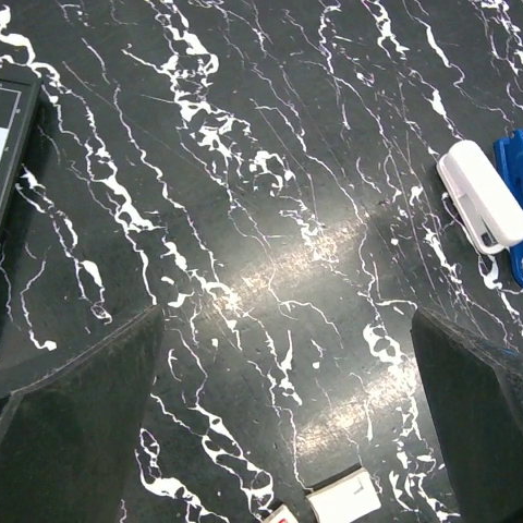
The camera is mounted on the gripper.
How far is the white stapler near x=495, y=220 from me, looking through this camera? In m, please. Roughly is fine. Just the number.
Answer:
0.37
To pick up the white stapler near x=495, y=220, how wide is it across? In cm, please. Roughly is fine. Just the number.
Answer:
5
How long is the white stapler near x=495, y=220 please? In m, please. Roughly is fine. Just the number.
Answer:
0.10
